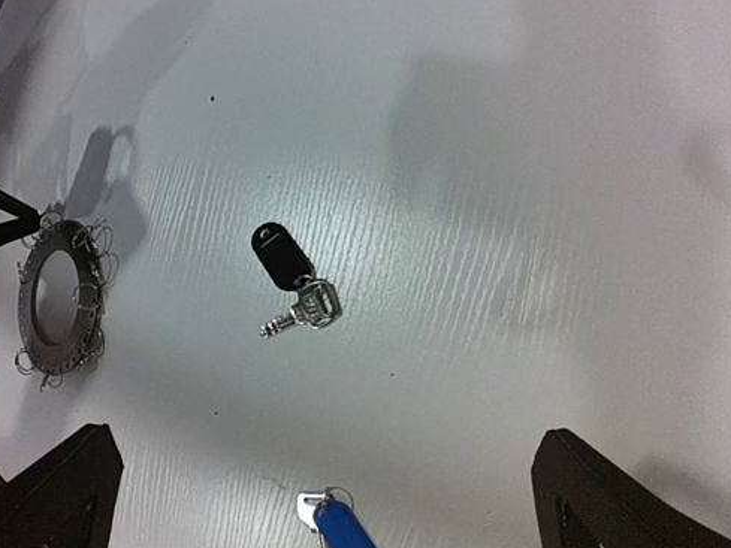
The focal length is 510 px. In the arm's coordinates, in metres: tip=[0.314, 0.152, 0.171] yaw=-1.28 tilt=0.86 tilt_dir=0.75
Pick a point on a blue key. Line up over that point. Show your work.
Blue key: at (335, 521)
Where the gripper would land: (479, 396)
Gap right in the image ≈ -0.078 m
Gap up in the image ≈ -0.074 m
Image right, in the arm's axes = (cos(yaw), sin(yaw)) = (cos(-1.28), sin(-1.28)) = (0.287, -0.958)
Image up, in the arm's axes = (-sin(yaw), cos(yaw)) = (0.958, 0.287)
Move = gap right × image right + gap up × image up = -0.078 × (0.287, -0.958) + (-0.074) × (0.958, 0.287) = (-0.093, 0.053) m
New position = tip + move = (0.314, 0.152) + (-0.093, 0.053) = (0.221, 0.205) m
Distance to move = √((-0.093)² + 0.053²) = 0.107 m
Lined up before moving (within 0.02 m)? 0.107 ≥ 0.02, so no
